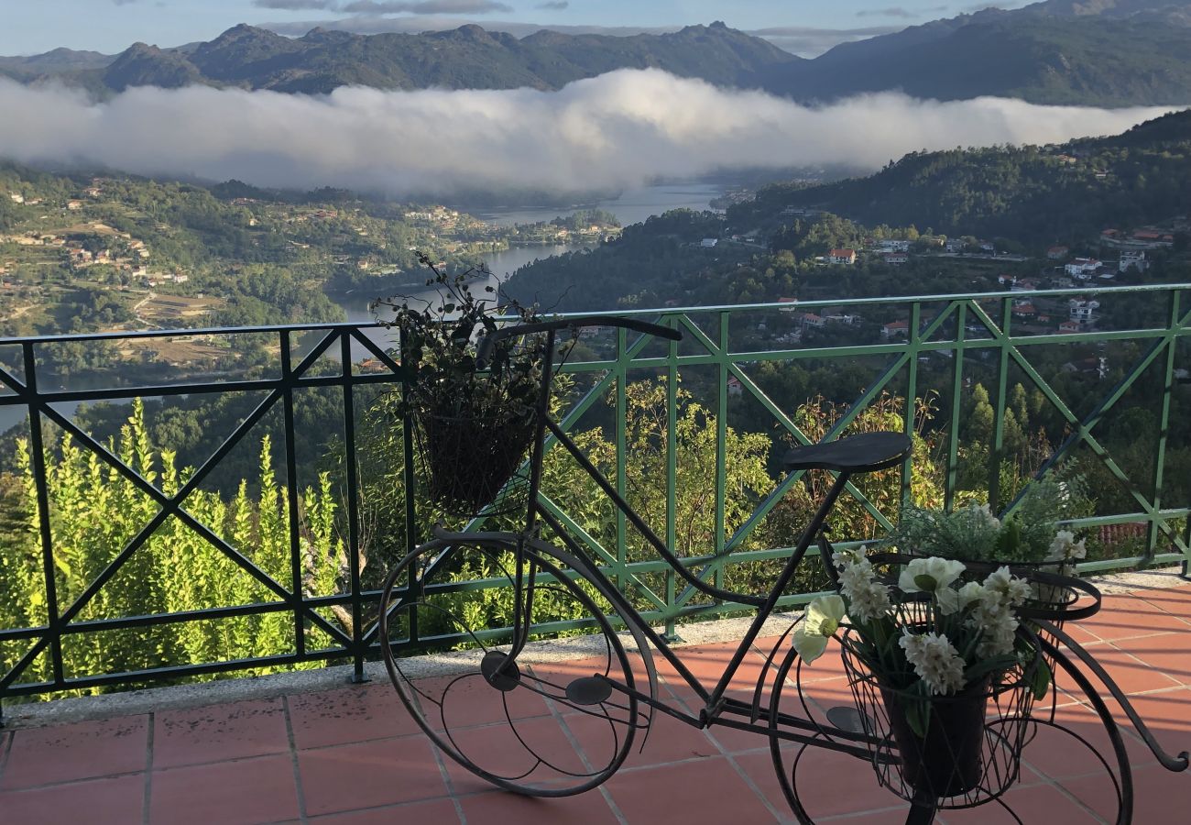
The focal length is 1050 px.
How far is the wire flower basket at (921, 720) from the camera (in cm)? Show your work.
Edge pixels: (842, 639), (1016, 778)
Actual span: about 34.5 cm
Span in pixels = sqrt((1016 - 842)^2 + (778 - 639)^2) = 223 px
Distance = focal length * actual span / span in pixels = 1050 * 34.5 / 223 = 162.4 cm
